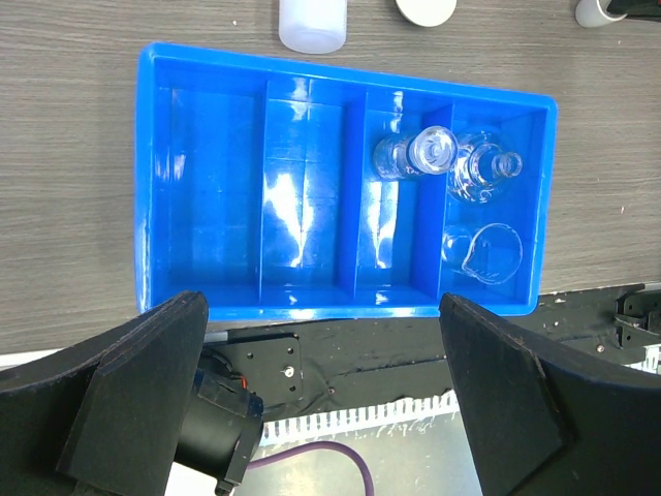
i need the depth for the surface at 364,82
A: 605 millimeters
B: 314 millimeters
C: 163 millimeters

B: 314 millimeters

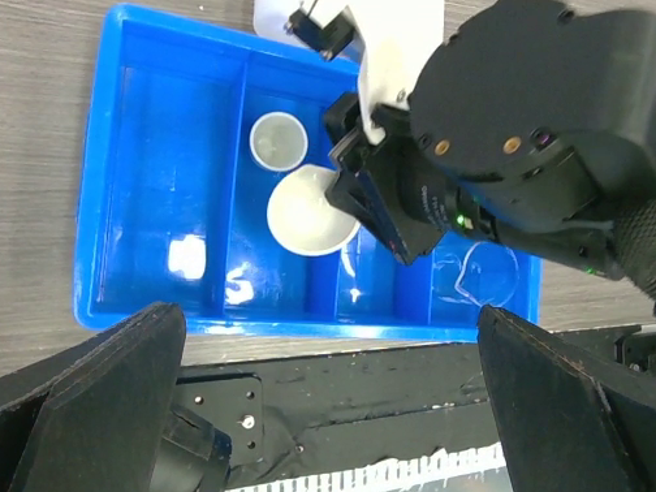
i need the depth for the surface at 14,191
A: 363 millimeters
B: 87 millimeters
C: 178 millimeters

A: 363 millimeters

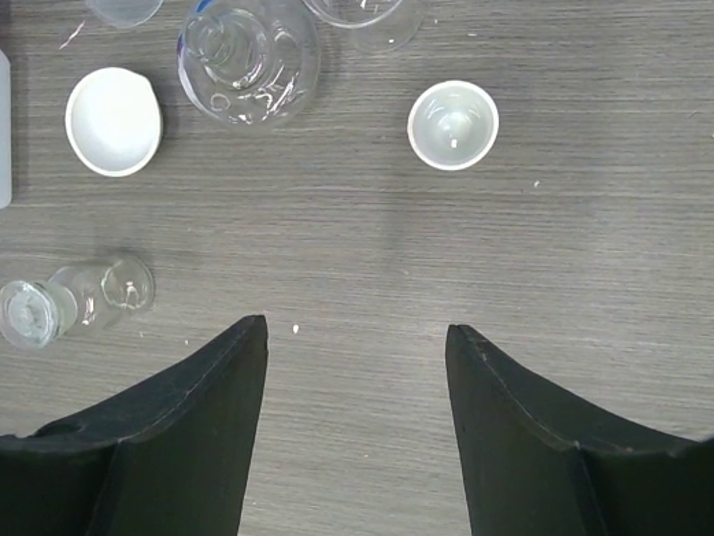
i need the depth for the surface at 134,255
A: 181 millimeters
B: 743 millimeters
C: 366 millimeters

C: 366 millimeters

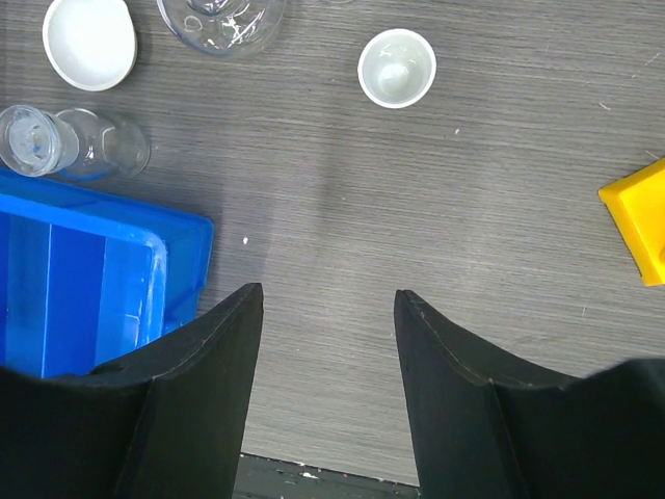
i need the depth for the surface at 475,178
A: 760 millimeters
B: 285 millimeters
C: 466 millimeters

B: 285 millimeters

